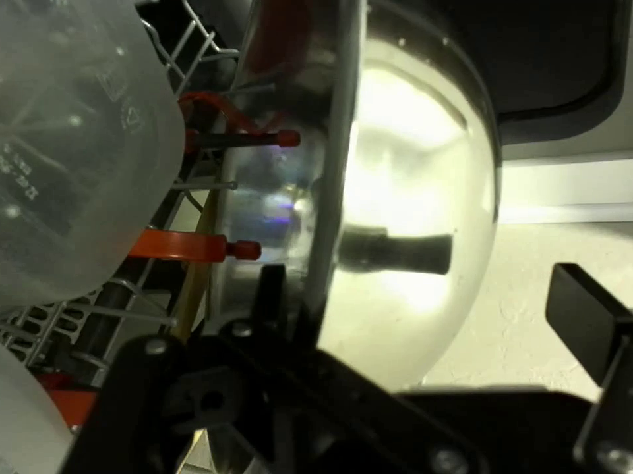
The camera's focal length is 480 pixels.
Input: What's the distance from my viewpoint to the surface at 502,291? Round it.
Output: I'd say 45cm.
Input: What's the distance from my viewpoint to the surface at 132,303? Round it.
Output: I'd say 31cm.
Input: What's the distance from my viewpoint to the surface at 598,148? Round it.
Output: I'd say 39cm.
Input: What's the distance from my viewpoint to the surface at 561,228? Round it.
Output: I'd say 46cm.
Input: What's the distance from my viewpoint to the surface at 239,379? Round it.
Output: I'd say 11cm.
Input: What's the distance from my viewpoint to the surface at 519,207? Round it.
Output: I'd say 46cm.
